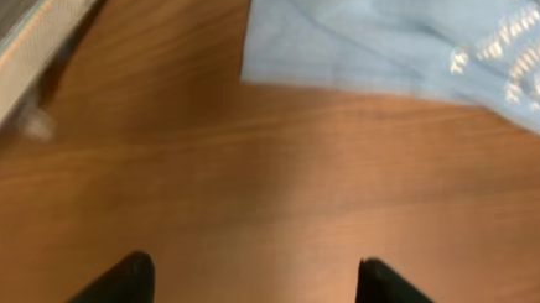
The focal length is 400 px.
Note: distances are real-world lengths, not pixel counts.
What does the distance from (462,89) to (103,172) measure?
26.2 cm

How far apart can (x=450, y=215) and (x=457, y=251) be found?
0.031 m

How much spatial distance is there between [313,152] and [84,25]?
0.591 feet

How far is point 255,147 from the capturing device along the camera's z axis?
0.289 meters

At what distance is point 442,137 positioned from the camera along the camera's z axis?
0.283m

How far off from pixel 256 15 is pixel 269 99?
0.057 metres

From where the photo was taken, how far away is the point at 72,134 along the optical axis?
11.37 inches

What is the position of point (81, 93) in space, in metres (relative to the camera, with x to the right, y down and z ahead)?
(-0.134, -0.041, 0.279)

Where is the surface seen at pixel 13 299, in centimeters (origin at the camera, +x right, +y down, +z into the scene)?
(-21.8, 12.6, 33.9)

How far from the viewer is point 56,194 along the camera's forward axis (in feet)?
1.001

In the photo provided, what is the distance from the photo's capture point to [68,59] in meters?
0.271

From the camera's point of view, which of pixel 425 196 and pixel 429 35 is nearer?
pixel 429 35

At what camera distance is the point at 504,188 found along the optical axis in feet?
0.964

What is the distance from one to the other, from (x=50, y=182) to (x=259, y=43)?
7.50 inches

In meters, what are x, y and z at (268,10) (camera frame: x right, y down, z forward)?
(-0.001, -0.092, 0.258)

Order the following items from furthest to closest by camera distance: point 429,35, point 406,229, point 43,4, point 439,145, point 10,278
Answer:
point 10,278 → point 406,229 → point 439,145 → point 429,35 → point 43,4

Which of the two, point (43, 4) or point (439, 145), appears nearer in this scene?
point (43, 4)

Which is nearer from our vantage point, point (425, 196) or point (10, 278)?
point (425, 196)

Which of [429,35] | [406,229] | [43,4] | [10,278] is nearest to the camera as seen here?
[43,4]

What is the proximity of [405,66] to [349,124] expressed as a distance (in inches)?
2.09

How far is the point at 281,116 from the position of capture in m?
0.281

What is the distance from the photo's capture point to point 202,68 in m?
0.271

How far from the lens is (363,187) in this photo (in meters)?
0.296
